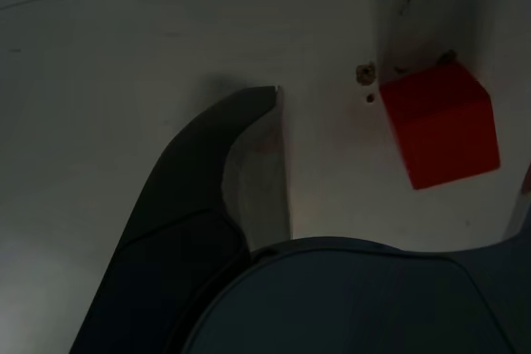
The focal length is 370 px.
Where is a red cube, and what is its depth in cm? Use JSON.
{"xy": [442, 126], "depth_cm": 15.2}
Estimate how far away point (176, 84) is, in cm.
19.7
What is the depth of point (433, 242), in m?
0.247
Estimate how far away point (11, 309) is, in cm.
31.9
